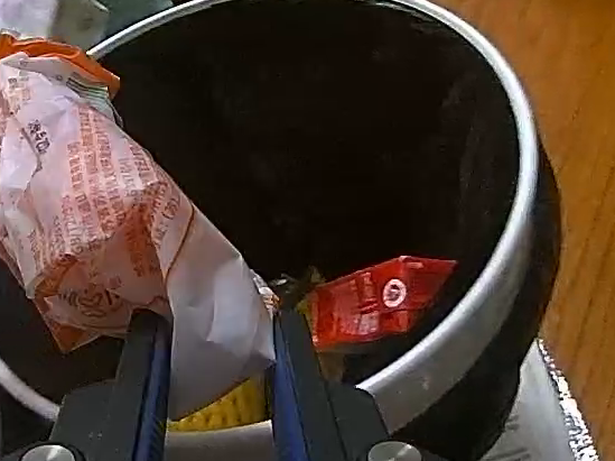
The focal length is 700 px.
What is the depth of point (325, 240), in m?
0.348
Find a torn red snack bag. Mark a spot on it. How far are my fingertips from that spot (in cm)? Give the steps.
Where the fingertips would meet: at (214, 346), depth ≈ 12.9 cm
Torn red snack bag: at (25, 153), depth ≈ 12.2 cm
Ahead = object depth − fingertip depth = 12.2 − 12.9 = -0.7 cm
Right of the fingertips ≈ -3.4 cm
Down from the fingertips ≈ -3.7 cm
Straight-line distance = √(ahead² + right² + down²) = √((-0.7)² + (-3.4)² + (-3.7)²) = 5.1 cm
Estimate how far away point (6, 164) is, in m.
0.122
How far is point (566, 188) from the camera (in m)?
0.708
